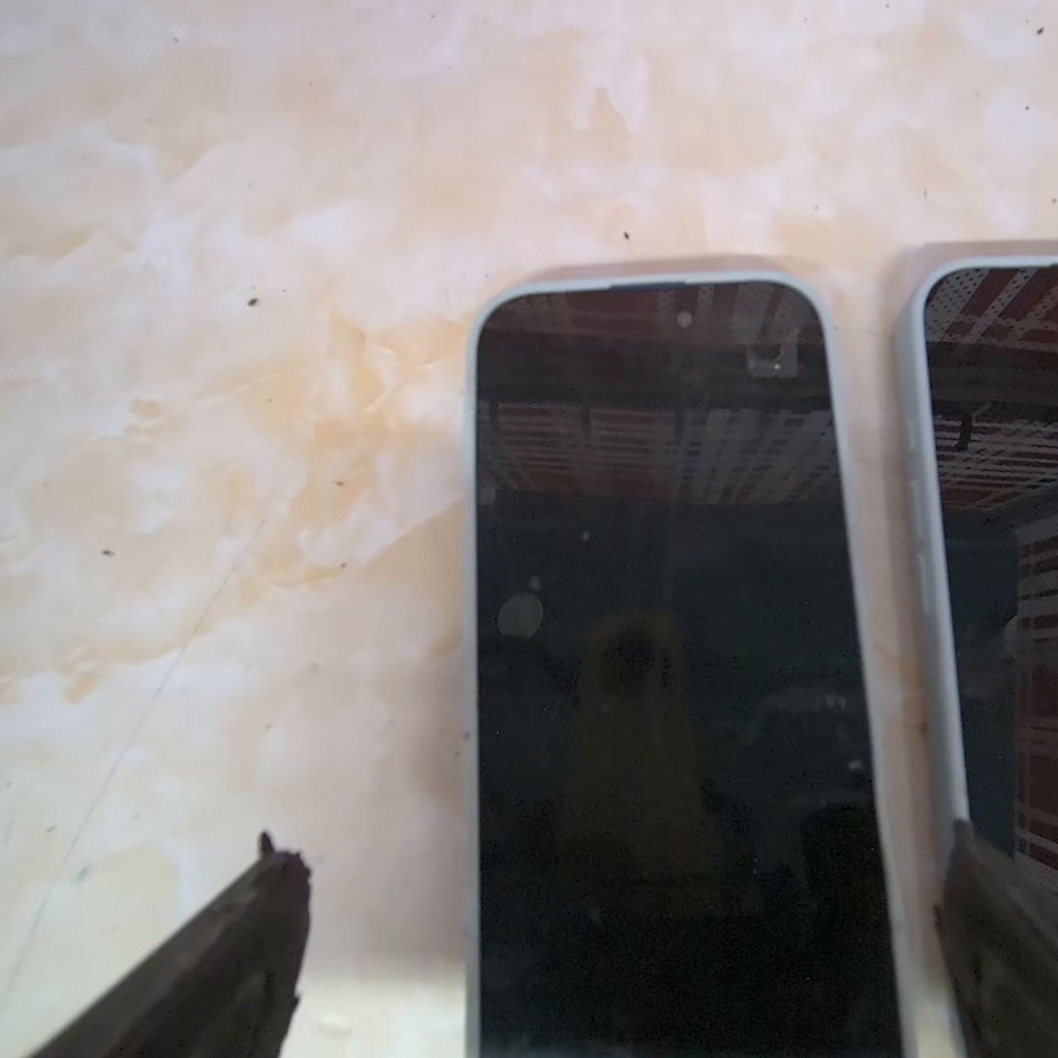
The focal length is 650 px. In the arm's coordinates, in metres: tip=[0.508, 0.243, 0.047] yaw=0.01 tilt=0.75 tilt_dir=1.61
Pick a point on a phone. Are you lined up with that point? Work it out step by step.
Phone: pixel (680, 977)
Going straight down, the gripper lands at: (620, 874)
Error right in the picture ≈ 0.010 m
Error up in the picture ≈ -0.015 m
Picture right, in the arm's axes = (cos(yaw), sin(yaw)) = (cos(0.01), sin(0.01)) = (1.000, 0.010)
Picture up, in the arm's axes = (-sin(yaw), cos(yaw)) = (-0.010, 1.000)
Move = error right * picture right + error up * picture up = 0.010 * (1.000, 0.010) + (-0.015) * (-0.010, 1.000) = (0.010, -0.015) m
Goal = tip + move = (0.508, 0.243) + (0.010, -0.015) = (0.518, 0.228) m
Distance to move = sqrt(0.010^2 + (-0.015)^2) = 0.018 m
Lined up (within 0.02 m)? 0.018 < 0.02, so yes
